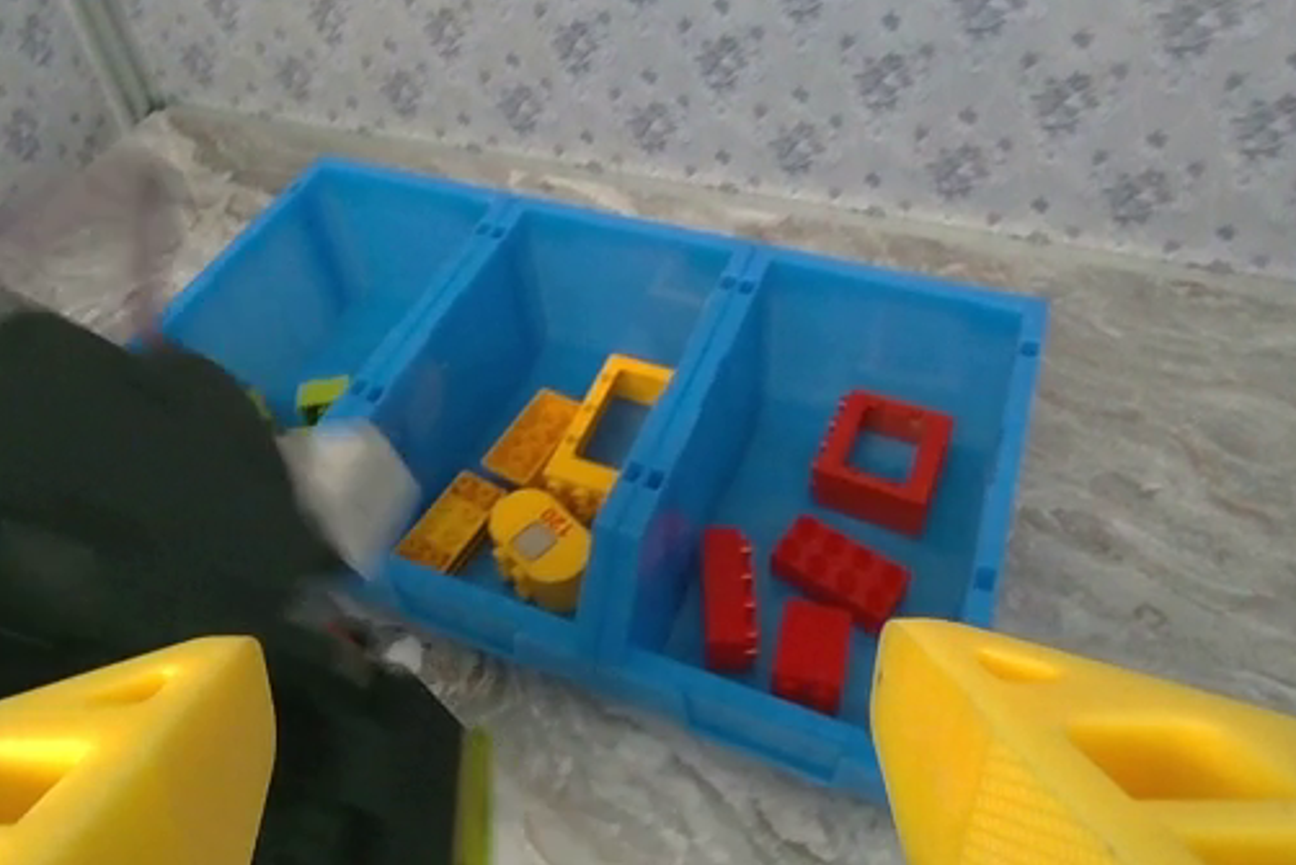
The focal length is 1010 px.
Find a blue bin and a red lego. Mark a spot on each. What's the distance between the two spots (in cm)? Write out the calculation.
Blue bin: pixel (809, 331), depth ≈ 57.0 cm
Red lego: pixel (897, 504), depth ≈ 52.8 cm
Gap across the image ≈ 9.6 cm
Depth gap = 57.0 - 52.8 = 4.2 cm
Straight-line distance = √(gap across the image² + depth gap²) = √(9.6² + 4.2²) = 10.5 cm
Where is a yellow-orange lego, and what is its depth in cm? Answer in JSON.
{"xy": [517, 458], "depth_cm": 58.0}
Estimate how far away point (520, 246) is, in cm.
61.2
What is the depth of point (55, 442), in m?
0.141
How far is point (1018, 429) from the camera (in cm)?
45.1
